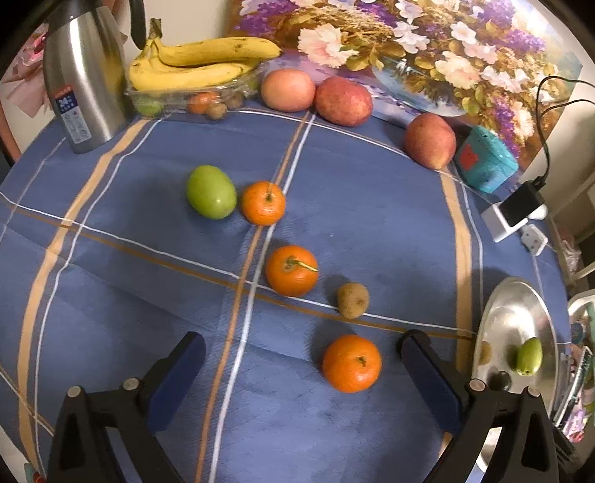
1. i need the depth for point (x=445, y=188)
27.3 cm
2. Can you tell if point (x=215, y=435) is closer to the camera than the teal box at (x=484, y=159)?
yes
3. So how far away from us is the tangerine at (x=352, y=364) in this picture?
12.8 cm
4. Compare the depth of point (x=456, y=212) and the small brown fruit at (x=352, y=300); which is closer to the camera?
the small brown fruit at (x=352, y=300)
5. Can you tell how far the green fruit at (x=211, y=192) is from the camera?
17.5 cm
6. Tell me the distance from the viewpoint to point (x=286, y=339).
15.8 cm
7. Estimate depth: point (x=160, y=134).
24.4 cm
